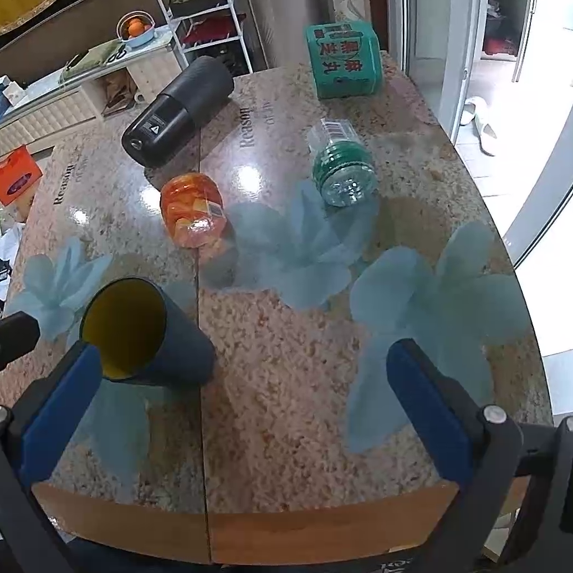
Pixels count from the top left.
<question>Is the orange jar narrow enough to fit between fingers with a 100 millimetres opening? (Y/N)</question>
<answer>Y</answer>
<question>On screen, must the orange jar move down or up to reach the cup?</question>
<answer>down</answer>
